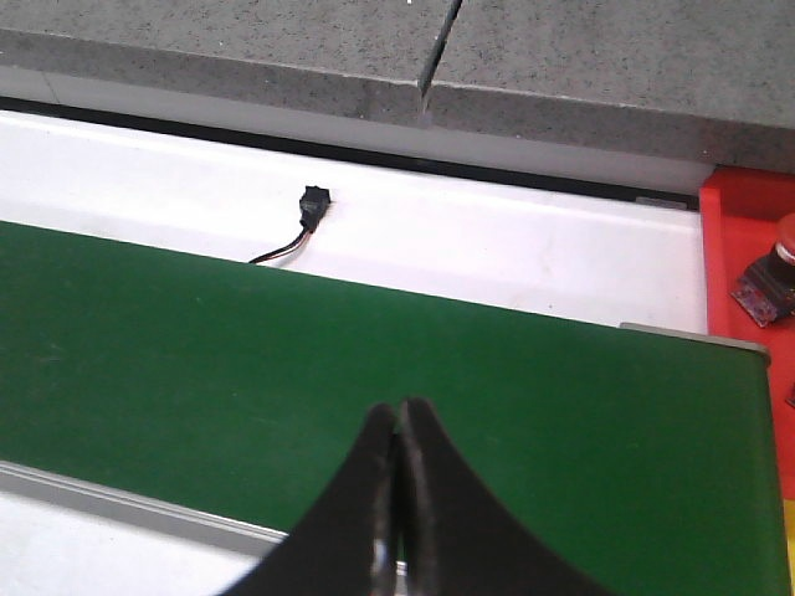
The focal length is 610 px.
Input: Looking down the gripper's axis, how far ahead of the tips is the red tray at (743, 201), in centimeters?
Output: About 35.5 cm along the axis.
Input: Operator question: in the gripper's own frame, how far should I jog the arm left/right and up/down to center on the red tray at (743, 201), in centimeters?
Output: Shift 25.4 cm right and 3.3 cm down.
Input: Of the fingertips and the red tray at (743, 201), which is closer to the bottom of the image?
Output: The fingertips are nearer the bottom of the image than the red tray at (743, 201).
